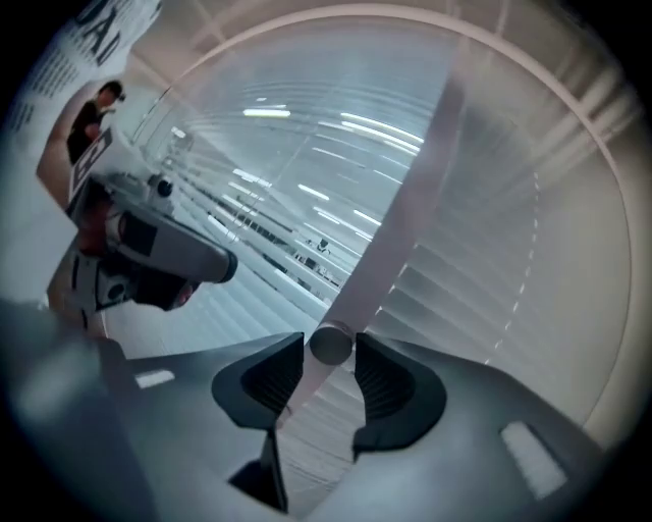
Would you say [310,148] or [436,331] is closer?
[436,331]

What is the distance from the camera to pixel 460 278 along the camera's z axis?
13.2cm

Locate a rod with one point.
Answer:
[329, 344]

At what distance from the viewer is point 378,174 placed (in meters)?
0.167

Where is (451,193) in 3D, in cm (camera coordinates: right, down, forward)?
(14.1, -7.3, 13.6)

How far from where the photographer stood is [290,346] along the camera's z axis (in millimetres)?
77

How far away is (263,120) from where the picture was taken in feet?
0.752

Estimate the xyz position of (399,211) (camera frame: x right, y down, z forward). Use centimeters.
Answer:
(6.3, -4.0, 12.1)

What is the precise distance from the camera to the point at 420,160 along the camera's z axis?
4.27 inches

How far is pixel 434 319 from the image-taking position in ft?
0.446

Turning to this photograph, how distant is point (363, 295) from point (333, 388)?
0.114m

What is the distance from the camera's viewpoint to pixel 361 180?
0.173 m

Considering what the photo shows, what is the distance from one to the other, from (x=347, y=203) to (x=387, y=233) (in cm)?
8.2

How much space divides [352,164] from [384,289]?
15.7 centimetres

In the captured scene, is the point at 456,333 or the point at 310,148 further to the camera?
the point at 310,148

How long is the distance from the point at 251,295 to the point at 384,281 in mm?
159

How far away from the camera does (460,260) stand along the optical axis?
0.439 ft
